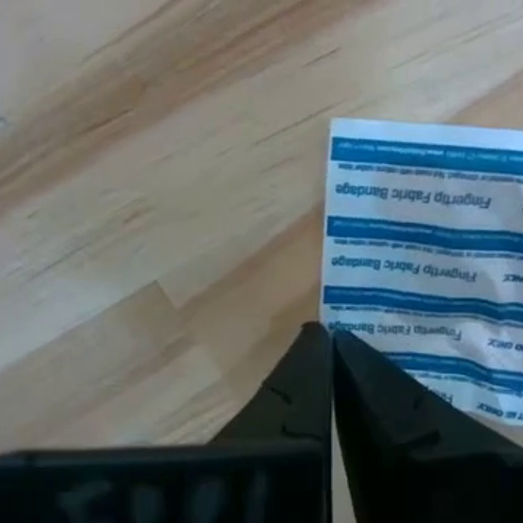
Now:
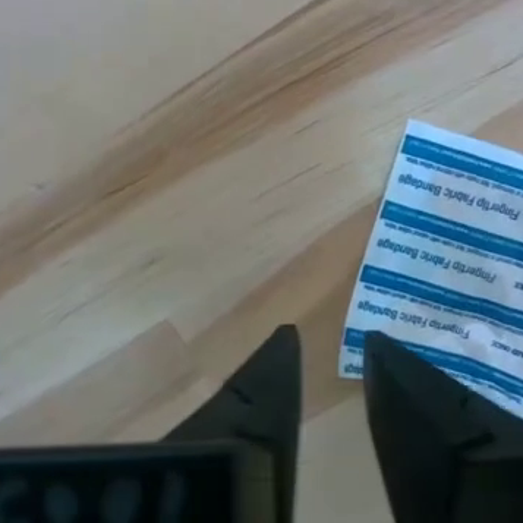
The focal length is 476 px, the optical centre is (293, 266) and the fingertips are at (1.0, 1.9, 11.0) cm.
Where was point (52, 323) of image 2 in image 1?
[20, 283]
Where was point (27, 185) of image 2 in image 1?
out of view
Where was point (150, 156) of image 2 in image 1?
[131, 85]
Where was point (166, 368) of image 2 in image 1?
[153, 336]
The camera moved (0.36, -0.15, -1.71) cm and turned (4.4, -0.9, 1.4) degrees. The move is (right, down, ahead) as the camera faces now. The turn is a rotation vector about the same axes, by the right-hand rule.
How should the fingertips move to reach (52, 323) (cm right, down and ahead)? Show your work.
In image 1: (20, 283)
Lens distortion: small
With the camera's turn undone = (20, 283) rotated by (-4.4, 0.9, -1.4) degrees = (29, 326)
Shift in x = 29 - 52 = -23 px
Pixels from centre = 29 - 293 = -264 px
Depth = (focal length * move right - pixels from centre * move ahead) / shift = (476 * 0.36 - (-264) * (-1.71)) / (-23) = (171.36 - 451.44) / (-23) = -280.08 / (-23) = 12.2 cm
Right of the camera = (x - centre x) * depth / focal length = (52 - 293) * 12.2 / 476 = -6.2 cm
Down from the camera = (y - centre y) * depth / focal length = (323 - 266) * 12.2 / 476 = 1.5 cm
From the fingertips = (right, down, depth) - fingertips = (-6.2, 1.5, 12.2) - (1.0, 1.9, 11.0) = (-7.2, -0.4, 1.2) cm
If I closed now, would that point be between the fingertips? no
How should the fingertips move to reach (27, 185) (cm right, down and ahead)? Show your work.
In image 1: out of view, so can't triangulate
Depth by eye ~ 11.3 cm
Right of the camera = (x - centre x) * depth / focal length = (27 - 293) * 11.3 / 476 = -6.3 cm
Down from the camera = (y - centre y) * depth / focal length = (185 - 266) * 11.3 / 476 = -1.9 cm
From the fingertips = (right, down, depth) - fingertips = (-6.3, -1.9, 11.3) - (1.0, 1.9, 11.0) = (-7.3, -3.8, 0.3) cm
If I closed now, would that point be between the fingertips? no
